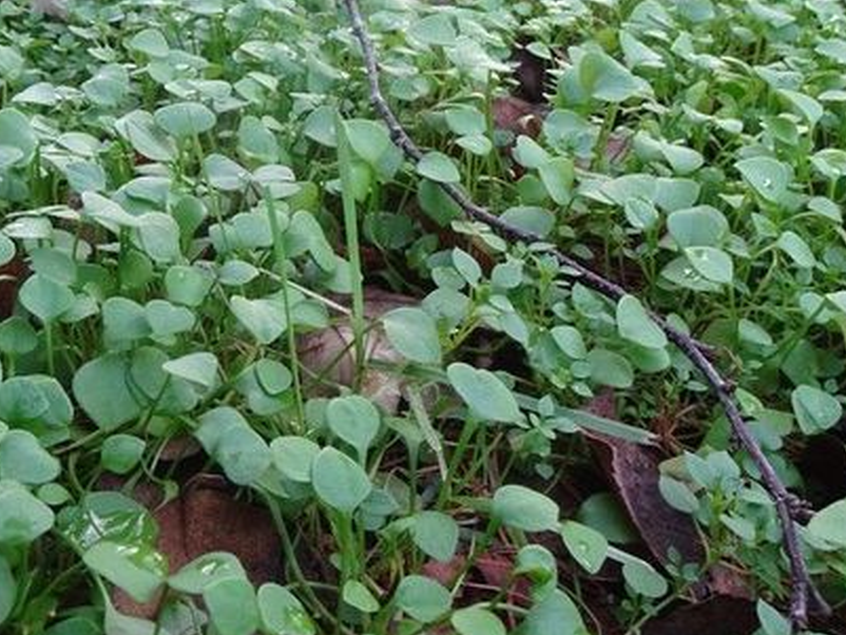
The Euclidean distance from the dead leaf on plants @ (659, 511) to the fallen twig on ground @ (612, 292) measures 53 millimetres.
